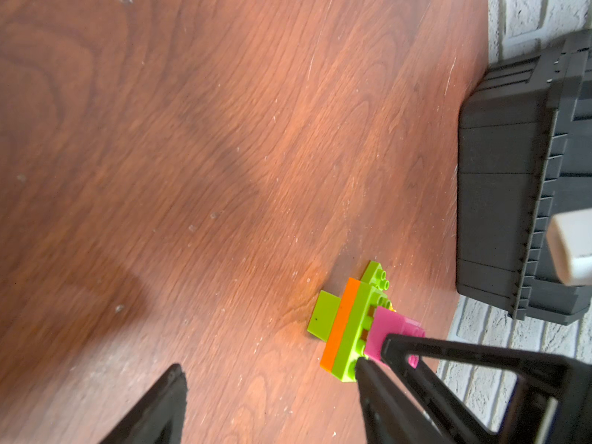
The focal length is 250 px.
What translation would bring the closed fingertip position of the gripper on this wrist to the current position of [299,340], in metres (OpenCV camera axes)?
(0.010, 0.031, 0.094)

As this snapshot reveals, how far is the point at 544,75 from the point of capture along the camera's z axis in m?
0.352

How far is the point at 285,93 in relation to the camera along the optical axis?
146mm

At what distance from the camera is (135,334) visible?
0.332 ft

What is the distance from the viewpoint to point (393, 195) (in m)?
0.270

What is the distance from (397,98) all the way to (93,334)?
10.88 inches

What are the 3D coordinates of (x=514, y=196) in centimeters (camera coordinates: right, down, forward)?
(31.7, -3.4, 39.5)

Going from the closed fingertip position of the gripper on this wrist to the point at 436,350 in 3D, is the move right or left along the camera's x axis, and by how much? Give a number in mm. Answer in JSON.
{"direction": "right", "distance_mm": 97}

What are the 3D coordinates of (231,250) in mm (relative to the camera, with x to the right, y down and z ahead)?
(-36, 15, 132)

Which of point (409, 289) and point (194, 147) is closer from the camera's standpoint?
point (194, 147)

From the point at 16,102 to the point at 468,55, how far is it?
48.7cm

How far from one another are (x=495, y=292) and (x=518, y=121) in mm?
302

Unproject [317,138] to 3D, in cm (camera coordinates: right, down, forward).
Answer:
(1.4, -5.3, 17.2)

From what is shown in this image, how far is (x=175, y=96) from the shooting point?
10.2 centimetres

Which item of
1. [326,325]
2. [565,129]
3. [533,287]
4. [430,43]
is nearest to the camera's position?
[326,325]

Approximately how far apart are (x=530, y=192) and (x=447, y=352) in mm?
335

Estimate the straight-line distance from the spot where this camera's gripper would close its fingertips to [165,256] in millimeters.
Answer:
65

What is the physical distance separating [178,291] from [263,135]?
0.088 meters

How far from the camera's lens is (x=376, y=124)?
0.741ft

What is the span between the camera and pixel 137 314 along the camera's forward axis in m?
0.101

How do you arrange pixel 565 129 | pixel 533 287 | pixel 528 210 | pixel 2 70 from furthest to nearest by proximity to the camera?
1. pixel 533 287
2. pixel 528 210
3. pixel 565 129
4. pixel 2 70

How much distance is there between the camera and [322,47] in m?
0.164

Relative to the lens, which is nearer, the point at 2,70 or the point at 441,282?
the point at 2,70

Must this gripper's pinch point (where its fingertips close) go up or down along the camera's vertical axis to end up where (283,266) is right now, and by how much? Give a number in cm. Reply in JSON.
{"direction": "up", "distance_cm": 2.5}

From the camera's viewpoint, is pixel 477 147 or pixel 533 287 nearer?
pixel 477 147

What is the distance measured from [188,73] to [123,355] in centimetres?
11.7

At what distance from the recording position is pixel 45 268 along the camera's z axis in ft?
0.255
